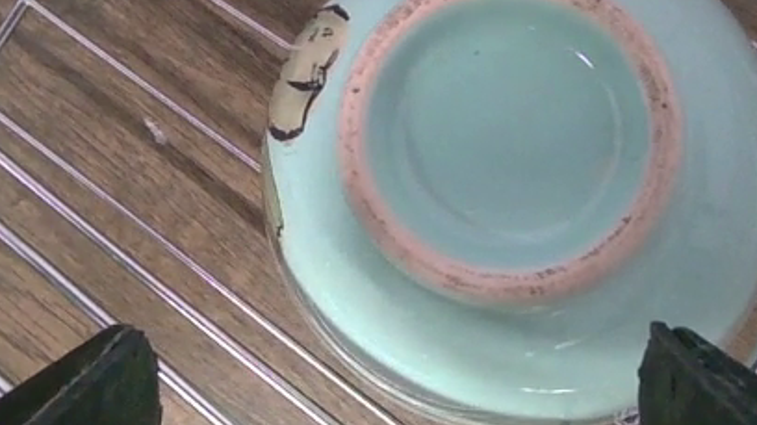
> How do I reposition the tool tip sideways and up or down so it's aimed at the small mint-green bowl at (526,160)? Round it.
Right 2 cm, up 2 cm
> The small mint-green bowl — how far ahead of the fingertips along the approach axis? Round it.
~3 cm
